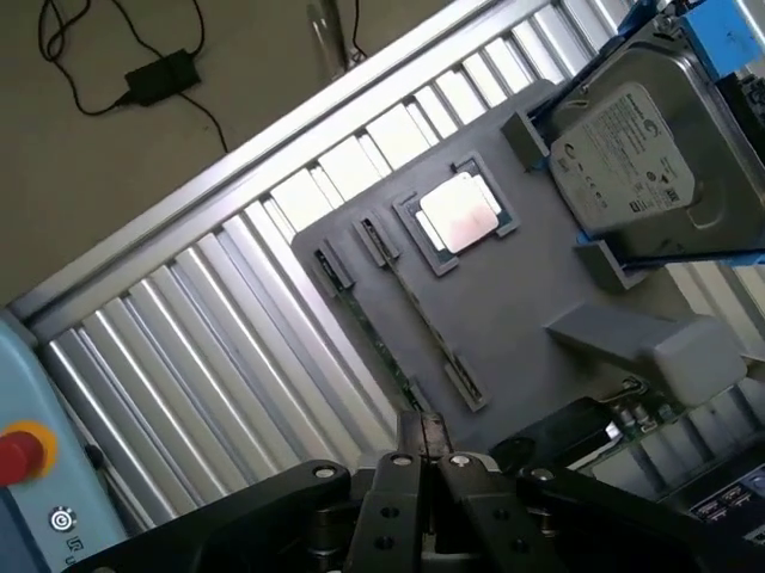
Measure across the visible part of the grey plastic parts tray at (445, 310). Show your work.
Real size ≈ 16.6 cm
Edges: (369, 365), (576, 234)
Apparent size = √((576 - 369)² + (365 - 234)²) = 245 px
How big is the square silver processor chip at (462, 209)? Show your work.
Real size ≈ 5.0 cm
Edges: (425, 233), (491, 192)
Apparent size = √((491 - 425)² + (233 - 192)²) = 78 px
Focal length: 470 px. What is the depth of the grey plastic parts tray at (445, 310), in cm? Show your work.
Distance from the camera = focal length · real size / apparent size = 470 · 16.6 / 245 = 31.8 cm
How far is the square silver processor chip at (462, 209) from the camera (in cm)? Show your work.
Distance from the camera = focal length · real size / apparent size = 470 · 5.0 / 78 = 30.1 cm
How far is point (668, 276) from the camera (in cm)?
31.9
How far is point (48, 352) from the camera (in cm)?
32.9
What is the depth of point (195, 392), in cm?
33.1
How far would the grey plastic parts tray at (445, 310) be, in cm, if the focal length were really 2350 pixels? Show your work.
Distance from the camera = focal length · real size / apparent size = 2350 · 16.6 / 245 = 159.2 cm
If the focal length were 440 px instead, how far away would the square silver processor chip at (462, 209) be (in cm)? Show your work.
Distance from the camera = focal length · real size / apparent size = 440 · 5.0 / 78 = 28.2 cm
